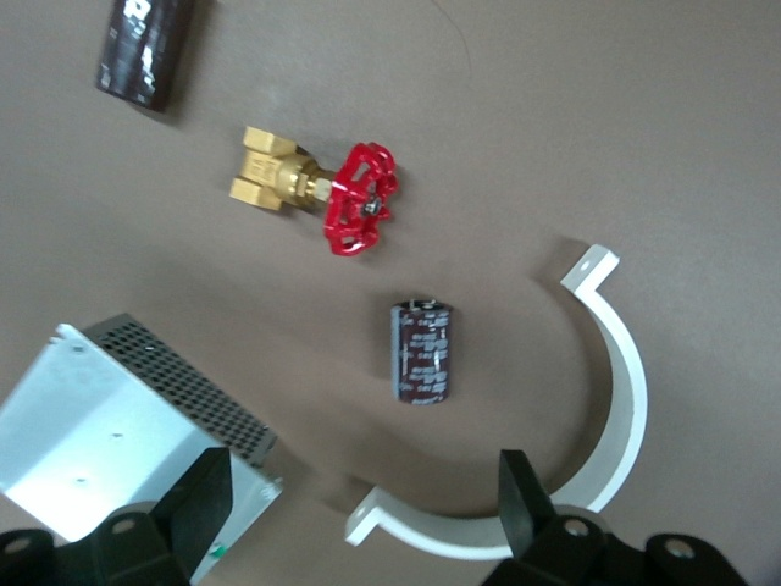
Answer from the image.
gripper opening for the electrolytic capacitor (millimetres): 27
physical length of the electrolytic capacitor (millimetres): 51
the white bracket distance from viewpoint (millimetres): 249
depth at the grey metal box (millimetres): 226
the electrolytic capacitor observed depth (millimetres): 227
